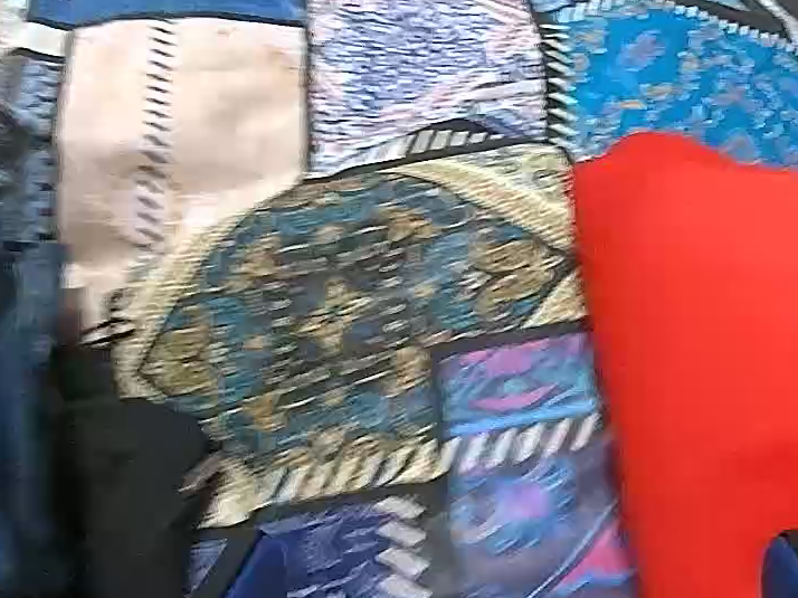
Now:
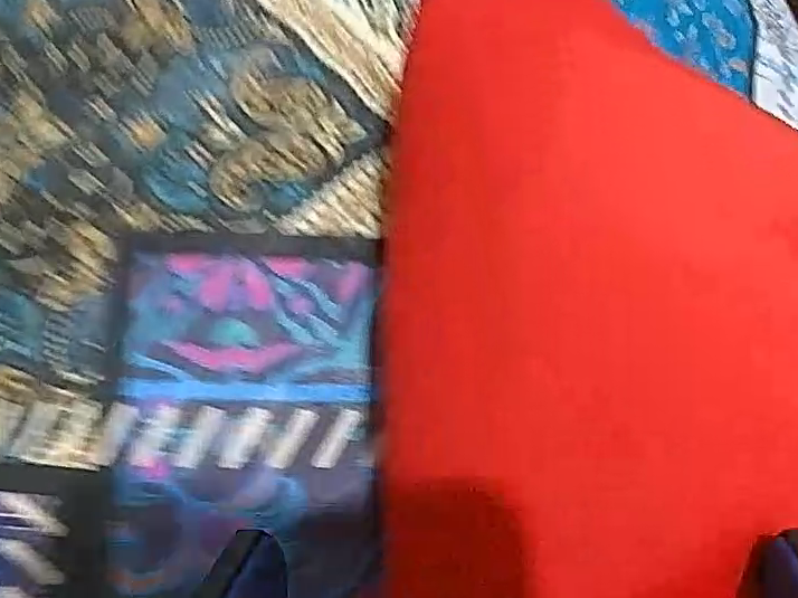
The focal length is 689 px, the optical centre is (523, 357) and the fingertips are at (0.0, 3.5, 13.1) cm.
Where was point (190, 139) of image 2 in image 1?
[455, 286]
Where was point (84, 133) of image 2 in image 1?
[381, 298]
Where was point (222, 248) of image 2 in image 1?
[492, 343]
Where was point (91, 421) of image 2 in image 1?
[430, 453]
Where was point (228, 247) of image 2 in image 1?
[495, 341]
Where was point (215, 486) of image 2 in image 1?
[516, 471]
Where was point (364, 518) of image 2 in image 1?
[609, 473]
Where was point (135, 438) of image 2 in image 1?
[460, 456]
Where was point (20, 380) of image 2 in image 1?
[374, 442]
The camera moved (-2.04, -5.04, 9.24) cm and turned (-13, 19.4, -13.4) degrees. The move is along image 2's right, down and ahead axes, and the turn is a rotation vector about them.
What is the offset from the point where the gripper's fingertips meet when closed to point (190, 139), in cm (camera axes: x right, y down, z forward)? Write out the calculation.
In image 1: (455, 286)
Lens distortion: too large to triangulate
Estimated depth ≈ 14.8 cm
Right of the camera ≈ -8.1 cm
Down from the camera ≈ -5.3 cm
From the fingertips = (right, down, depth) - fingertips = (-8.1, -5.3, 14.8) - (0.0, 3.5, 13.1) = (-8.1, -8.8, 1.7) cm
Would the fingertips close on that exact spot? no
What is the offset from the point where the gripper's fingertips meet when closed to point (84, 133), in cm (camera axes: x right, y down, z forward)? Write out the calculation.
In image 1: (381, 298)
Lens distortion: too large to triangulate
Estimated depth ≈ 14.1 cm
Right of the camera ≈ -11.1 cm
Down from the camera ≈ -5.6 cm
From the fingertips = (right, down, depth) - fingertips = (-11.1, -5.6, 14.1) - (0.0, 3.5, 13.1) = (-11.1, -9.1, 1.0) cm
Would the fingertips close on that exact spot? no
